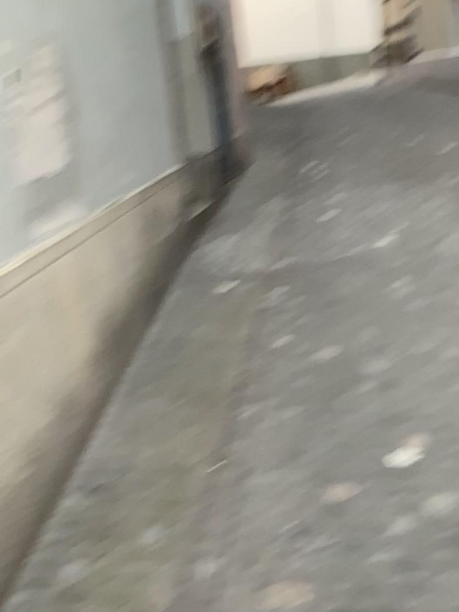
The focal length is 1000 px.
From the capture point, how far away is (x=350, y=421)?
136 inches

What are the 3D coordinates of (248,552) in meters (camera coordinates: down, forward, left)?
(0.65, 2.73, -0.05)

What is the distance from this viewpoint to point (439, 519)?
2.77 metres

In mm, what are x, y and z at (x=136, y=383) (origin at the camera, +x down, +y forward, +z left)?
(302, 3948, 366)

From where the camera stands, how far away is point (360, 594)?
2483 millimetres

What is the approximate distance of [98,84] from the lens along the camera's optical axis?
4025mm

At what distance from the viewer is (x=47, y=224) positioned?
10.6ft

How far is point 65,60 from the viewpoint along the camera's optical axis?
140 inches

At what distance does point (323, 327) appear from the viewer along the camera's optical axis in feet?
14.5

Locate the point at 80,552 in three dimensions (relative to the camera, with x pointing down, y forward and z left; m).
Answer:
(0.67, 2.79, 0.41)

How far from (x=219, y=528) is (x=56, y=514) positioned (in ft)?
1.59

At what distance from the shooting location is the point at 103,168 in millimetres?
4018

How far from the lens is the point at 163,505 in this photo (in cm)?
302
